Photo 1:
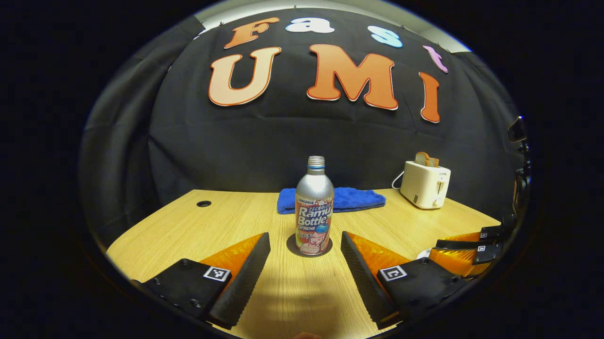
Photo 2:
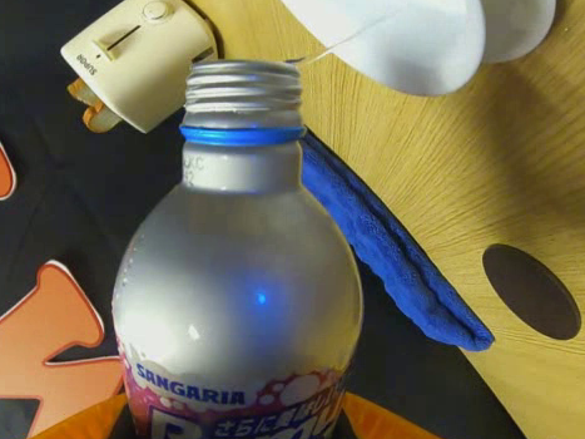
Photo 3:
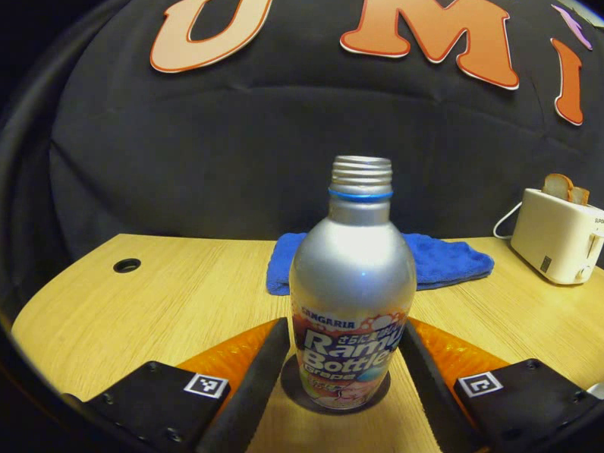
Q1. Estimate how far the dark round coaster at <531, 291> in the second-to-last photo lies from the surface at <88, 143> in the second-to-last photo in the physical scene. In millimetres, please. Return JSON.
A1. {"result_mm": 596}

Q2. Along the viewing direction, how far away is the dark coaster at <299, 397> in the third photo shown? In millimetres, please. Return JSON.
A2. {"result_mm": 141}

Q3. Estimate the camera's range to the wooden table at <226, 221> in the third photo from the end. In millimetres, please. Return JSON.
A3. {"result_mm": 338}

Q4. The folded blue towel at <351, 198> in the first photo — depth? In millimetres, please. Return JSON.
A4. {"result_mm": 453}

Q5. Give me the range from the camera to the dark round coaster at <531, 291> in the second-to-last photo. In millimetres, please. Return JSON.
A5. {"result_mm": 230}

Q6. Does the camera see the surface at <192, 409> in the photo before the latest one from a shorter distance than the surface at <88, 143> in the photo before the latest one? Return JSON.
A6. {"result": true}

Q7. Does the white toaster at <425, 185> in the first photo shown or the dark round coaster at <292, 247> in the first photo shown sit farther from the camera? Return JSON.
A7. {"result": "white toaster"}

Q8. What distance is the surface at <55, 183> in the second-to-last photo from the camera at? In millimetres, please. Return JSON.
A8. {"result_mm": 541}

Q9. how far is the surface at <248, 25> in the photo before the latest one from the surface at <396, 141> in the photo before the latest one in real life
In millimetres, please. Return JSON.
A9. {"result_mm": 204}

